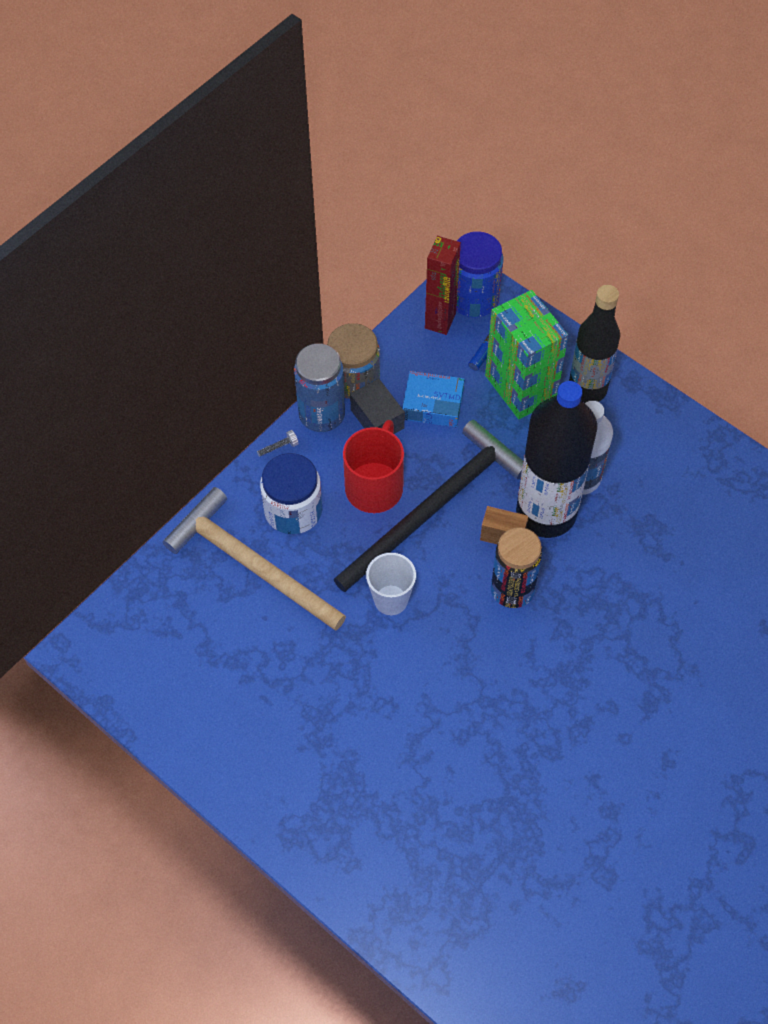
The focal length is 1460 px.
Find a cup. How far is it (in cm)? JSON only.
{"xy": [391, 582], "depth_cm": 202.8}
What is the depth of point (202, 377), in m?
2.645
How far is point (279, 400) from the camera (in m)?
2.957
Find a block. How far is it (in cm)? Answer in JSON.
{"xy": [376, 407], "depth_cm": 212.8}
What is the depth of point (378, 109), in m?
3.412
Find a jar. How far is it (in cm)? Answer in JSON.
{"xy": [320, 387], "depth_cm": 205.5}
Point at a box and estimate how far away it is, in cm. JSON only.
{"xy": [442, 284], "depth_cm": 214.1}
